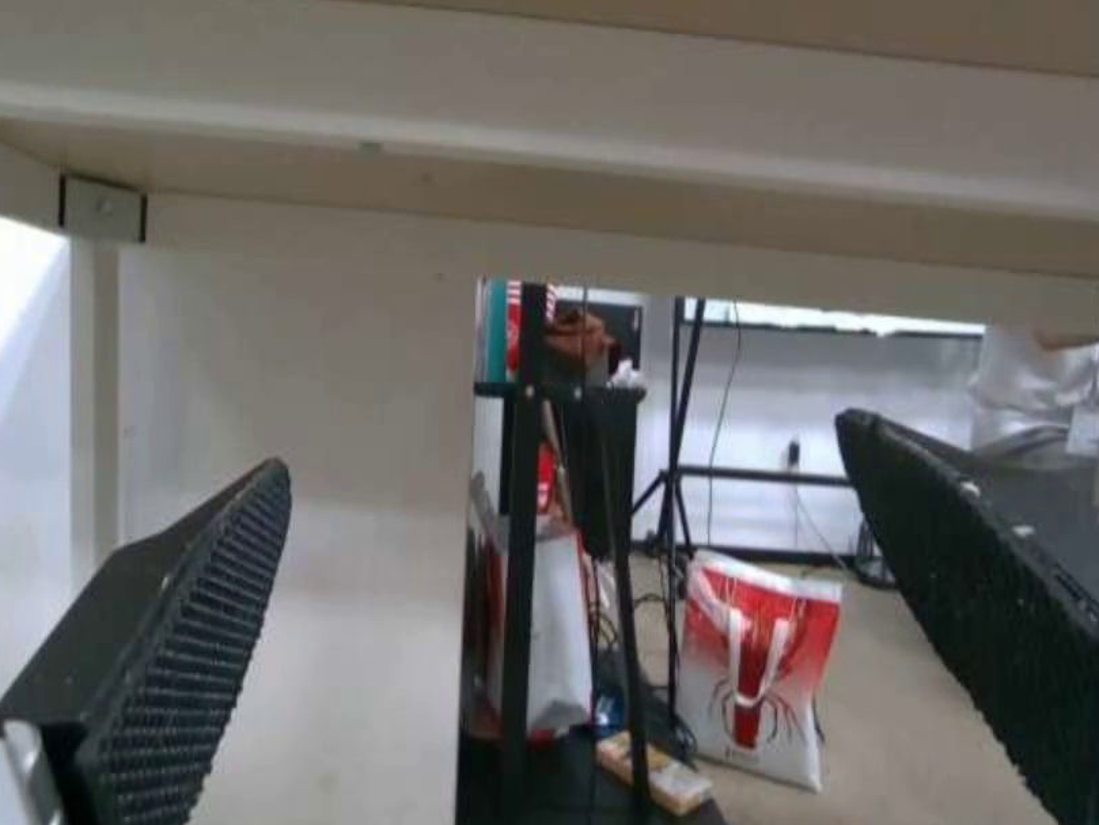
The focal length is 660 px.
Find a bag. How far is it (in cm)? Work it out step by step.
Pixel: (760, 625)
Endpoints: (680, 664), (821, 678)
Apparent size = sqrt((821 - 680)^2 + (678 - 664)^2) = 142 px
Real size ≈ 26.6 cm
Distance from the camera = focal length * real size / apparent size = 660 * 26.6 / 142 = 123.6 cm
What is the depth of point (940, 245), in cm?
63.4
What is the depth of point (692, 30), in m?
0.291
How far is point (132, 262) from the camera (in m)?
0.826
